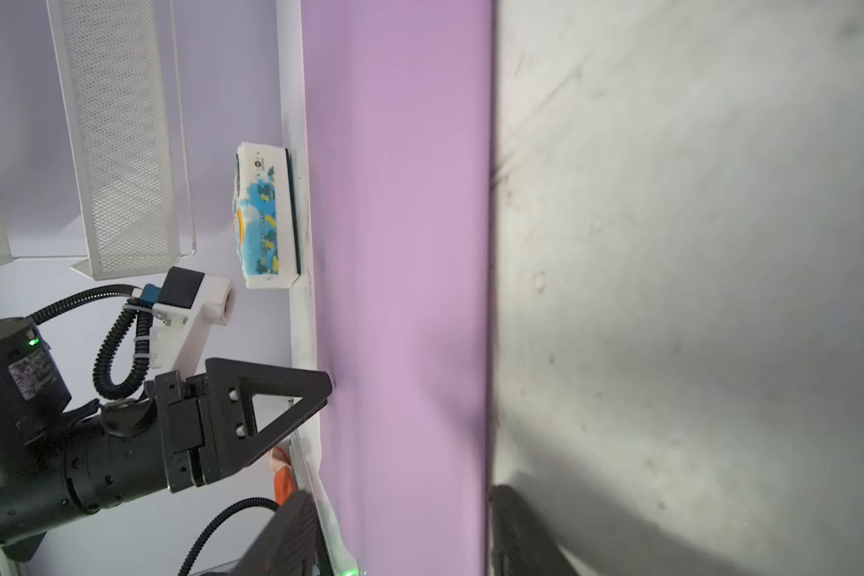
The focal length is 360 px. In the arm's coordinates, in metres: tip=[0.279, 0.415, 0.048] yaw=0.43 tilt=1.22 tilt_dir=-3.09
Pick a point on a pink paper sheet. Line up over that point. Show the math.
Pink paper sheet: pixel (398, 55)
Where the gripper would land: (474, 483)
Error right in the image ≈ -0.034 m
Error up in the image ≈ 0.123 m
Image right, in the arm's axes = (cos(yaw), sin(yaw)) = (cos(0.43), sin(0.43)) = (0.909, 0.417)
Image up, in the arm's axes = (-sin(yaw), cos(yaw)) = (-0.417, 0.909)
Move = error right × image right + error up × image up = -0.034 × (0.909, 0.417) + 0.123 × (-0.417, 0.909) = (-0.082, 0.098) m
New position = tip + move = (0.279, 0.415) + (-0.082, 0.098) = (0.197, 0.513) m
Length of the move = √((-0.082)² + 0.098²) = 0.128 m
Lined up before moving (within 0.02 m)? 0.128 ≥ 0.02, so no
